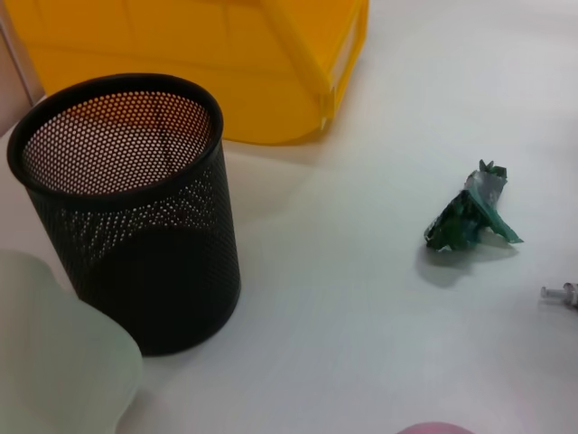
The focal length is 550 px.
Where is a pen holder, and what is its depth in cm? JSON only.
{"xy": [136, 208], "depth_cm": 19.5}
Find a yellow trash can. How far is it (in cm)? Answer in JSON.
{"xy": [226, 64], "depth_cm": 32.6}
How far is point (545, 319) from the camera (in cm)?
27.1
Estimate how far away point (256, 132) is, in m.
0.36
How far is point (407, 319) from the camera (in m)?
0.27
